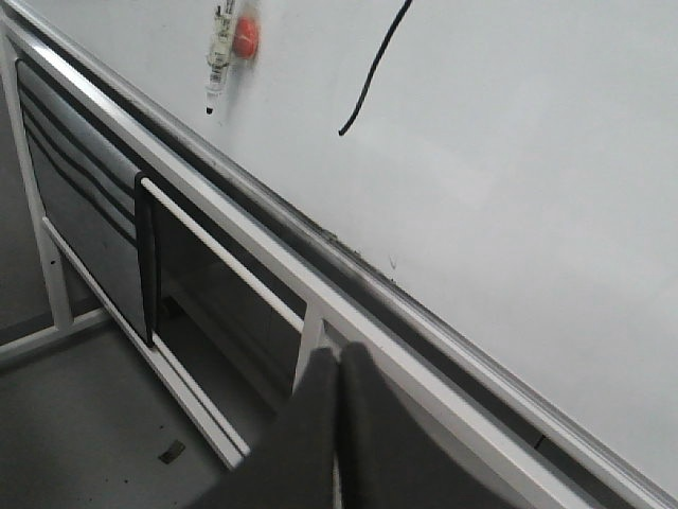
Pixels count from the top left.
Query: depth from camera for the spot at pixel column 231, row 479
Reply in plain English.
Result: About 2.6 inches from the camera.
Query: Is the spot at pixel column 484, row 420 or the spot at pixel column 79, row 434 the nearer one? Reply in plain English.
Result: The nearer one is the spot at pixel column 484, row 420.
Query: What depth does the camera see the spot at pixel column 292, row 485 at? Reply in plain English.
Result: The depth is 2.5 inches.
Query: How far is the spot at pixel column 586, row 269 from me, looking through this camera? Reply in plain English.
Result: About 9.6 inches.
